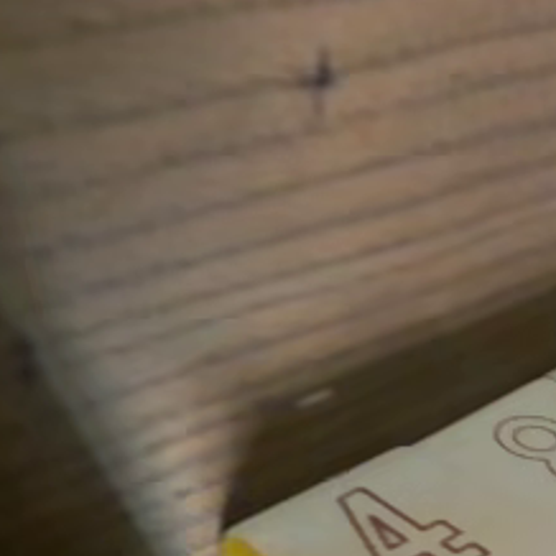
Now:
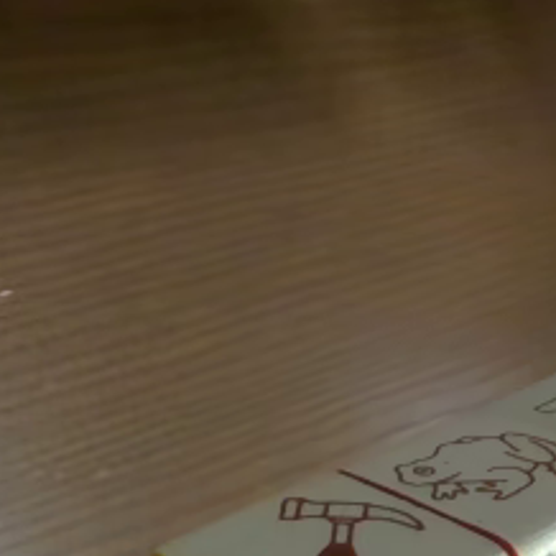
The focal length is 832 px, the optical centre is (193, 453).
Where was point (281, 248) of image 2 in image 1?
out of view
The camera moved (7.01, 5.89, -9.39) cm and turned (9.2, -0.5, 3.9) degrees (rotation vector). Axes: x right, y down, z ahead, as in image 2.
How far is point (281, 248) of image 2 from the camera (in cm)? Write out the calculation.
Match in image 1: out of view, so can't triangulate
Depth ≈ 25.2 cm
